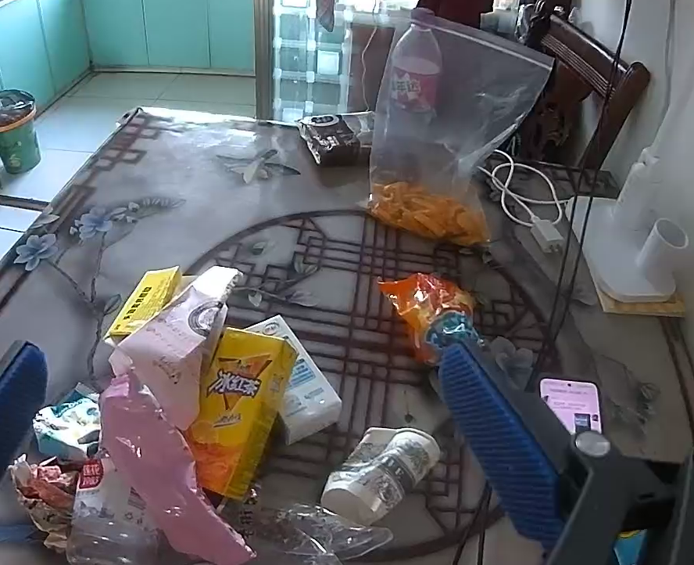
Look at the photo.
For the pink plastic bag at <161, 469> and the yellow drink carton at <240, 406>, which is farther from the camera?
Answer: the yellow drink carton
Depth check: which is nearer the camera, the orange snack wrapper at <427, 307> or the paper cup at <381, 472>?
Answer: the paper cup
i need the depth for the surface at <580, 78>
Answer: about 83.3 cm
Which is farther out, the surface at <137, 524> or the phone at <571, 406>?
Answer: the phone at <571, 406>
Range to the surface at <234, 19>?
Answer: about 234.9 cm
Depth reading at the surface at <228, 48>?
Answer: about 247.1 cm
